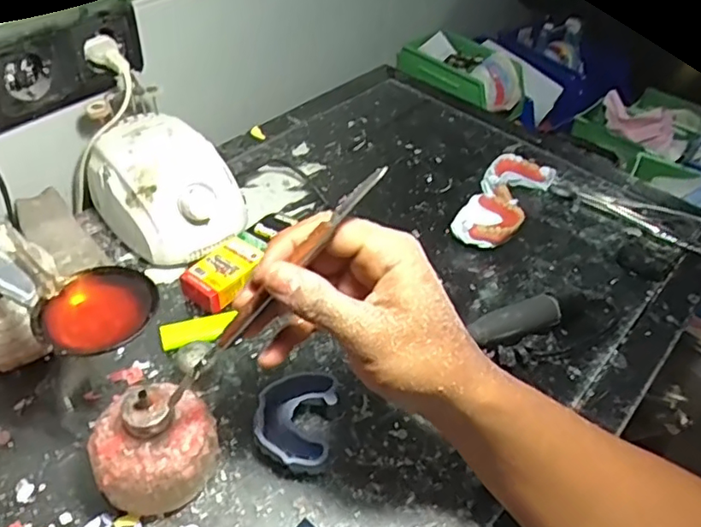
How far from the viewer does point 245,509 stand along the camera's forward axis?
1.253 feet

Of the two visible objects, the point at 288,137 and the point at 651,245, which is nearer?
the point at 651,245

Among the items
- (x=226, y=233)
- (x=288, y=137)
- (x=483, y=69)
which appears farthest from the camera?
(x=483, y=69)

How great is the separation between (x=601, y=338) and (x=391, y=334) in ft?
0.91

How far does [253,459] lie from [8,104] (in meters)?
0.35

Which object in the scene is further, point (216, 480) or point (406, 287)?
point (216, 480)

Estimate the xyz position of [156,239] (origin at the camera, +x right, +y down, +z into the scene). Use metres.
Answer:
(-0.163, -0.020, 0.501)

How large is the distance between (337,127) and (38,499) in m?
0.49

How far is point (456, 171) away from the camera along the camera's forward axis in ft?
2.16

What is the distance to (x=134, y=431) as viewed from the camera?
35.2 cm

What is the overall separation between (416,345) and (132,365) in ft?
0.81

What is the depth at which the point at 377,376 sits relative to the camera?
1.001 feet

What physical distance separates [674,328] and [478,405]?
295 millimetres

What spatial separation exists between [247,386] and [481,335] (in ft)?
0.60

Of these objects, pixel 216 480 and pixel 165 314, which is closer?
pixel 216 480

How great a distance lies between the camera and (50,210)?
53.1 centimetres

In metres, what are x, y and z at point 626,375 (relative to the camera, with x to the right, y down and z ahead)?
(0.220, 0.089, 0.475)

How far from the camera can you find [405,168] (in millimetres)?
655

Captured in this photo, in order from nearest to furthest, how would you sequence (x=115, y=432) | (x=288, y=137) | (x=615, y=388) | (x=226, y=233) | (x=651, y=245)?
(x=115, y=432) → (x=615, y=388) → (x=226, y=233) → (x=651, y=245) → (x=288, y=137)

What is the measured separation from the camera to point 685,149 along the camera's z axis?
851 millimetres

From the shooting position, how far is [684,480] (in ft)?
1.19

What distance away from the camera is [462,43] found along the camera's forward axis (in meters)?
0.85

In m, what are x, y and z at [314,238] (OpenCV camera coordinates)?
(-0.019, -0.013, 0.315)
